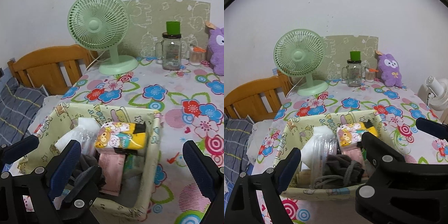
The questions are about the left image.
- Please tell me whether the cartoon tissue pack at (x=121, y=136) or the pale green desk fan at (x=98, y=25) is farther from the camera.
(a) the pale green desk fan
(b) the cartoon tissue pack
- (a)
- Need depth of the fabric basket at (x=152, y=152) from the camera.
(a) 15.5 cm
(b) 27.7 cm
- (a)
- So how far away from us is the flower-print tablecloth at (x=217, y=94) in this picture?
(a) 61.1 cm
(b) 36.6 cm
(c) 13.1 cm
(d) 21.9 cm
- (b)
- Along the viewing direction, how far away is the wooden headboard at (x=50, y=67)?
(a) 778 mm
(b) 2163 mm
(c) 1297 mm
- (a)
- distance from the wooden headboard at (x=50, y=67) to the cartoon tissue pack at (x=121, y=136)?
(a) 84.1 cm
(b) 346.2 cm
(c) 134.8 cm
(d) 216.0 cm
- (a)
